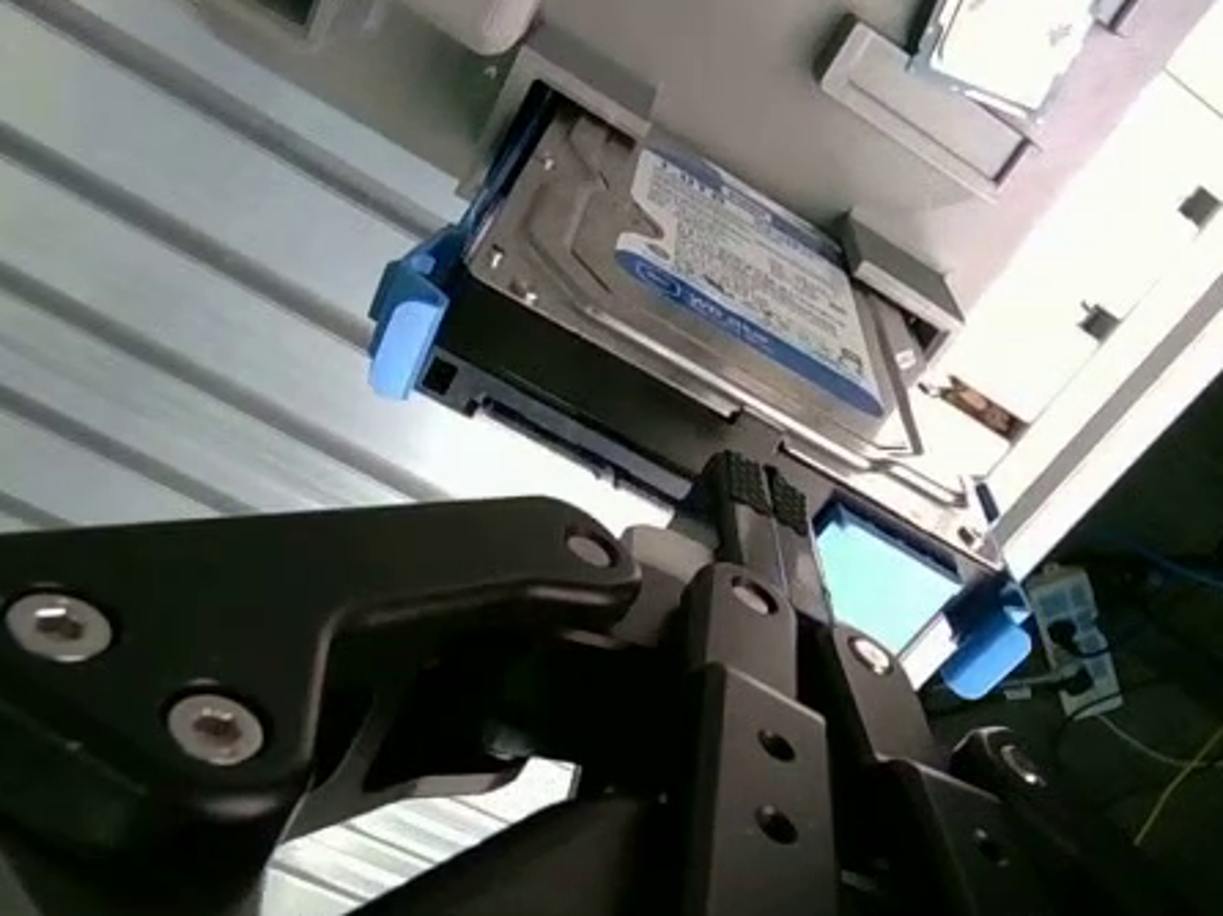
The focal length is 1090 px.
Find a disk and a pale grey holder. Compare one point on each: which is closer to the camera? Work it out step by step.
Disk: pixel (725, 264), depth ≈ 22.2 cm
Pale grey holder: pixel (900, 94), depth ≈ 27.0 cm
Depths: 22.2 < 27.0
Answer: disk
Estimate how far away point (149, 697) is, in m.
0.07
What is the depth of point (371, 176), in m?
0.30
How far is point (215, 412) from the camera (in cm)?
34.2
